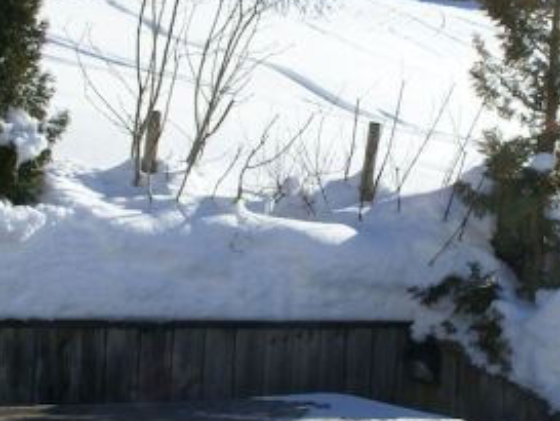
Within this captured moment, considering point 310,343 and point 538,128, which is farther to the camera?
point 538,128

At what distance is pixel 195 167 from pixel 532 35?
2345 mm

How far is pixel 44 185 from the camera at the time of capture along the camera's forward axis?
18.4 feet

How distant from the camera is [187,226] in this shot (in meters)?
5.48

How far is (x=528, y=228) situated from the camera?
620cm

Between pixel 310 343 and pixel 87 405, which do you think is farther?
pixel 310 343

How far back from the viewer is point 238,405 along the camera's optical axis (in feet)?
15.2

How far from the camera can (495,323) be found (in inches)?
222

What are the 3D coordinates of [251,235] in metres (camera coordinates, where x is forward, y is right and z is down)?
(5.57, -0.15, 0.13)

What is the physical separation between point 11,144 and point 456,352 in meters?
2.59

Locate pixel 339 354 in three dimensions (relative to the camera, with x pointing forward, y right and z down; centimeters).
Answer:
(564, 32, 78)

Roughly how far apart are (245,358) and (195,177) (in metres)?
1.72

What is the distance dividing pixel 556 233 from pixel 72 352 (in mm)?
2930

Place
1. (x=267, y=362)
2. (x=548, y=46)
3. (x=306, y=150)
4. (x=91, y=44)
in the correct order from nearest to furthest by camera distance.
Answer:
(x=267, y=362), (x=548, y=46), (x=306, y=150), (x=91, y=44)

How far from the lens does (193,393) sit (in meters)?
5.15

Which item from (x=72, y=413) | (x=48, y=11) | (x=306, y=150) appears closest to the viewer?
(x=72, y=413)

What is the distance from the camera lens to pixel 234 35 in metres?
7.24

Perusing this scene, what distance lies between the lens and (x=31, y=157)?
530 cm

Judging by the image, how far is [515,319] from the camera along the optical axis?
5639 millimetres

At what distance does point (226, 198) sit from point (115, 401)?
1.62m

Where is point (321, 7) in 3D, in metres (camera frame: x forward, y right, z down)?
(22.66, 0.90, -4.39)

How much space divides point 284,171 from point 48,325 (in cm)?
318
